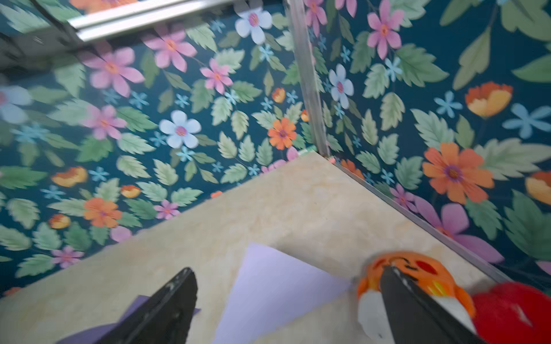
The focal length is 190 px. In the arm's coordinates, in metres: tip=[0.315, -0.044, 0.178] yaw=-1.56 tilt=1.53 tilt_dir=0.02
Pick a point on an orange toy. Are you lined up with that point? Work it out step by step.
Orange toy: at (425, 270)
Going straight down, the gripper lands: below the image
Offset right in the image ≈ 0.105 m
Offset up in the image ≈ 0.058 m
Image right, in the arm's axes = (cos(yaw), sin(yaw)) = (cos(-1.56), sin(-1.56)) = (0.011, -1.000)
Image up, in the arm's axes = (-sin(yaw), cos(yaw)) = (1.000, 0.011)
Move = offset right × image right + offset up × image up = 0.105 × (0.011, -1.000) + 0.058 × (1.000, 0.011) = (0.059, -0.104) m
New position = tip + move = (0.315, -0.044) + (0.059, -0.104) = (0.374, -0.148) m
Distance to move = √(0.059² + (-0.104)²) = 0.120 m
Lined up (within 0.02 m)? 0.120 ≥ 0.02, so no
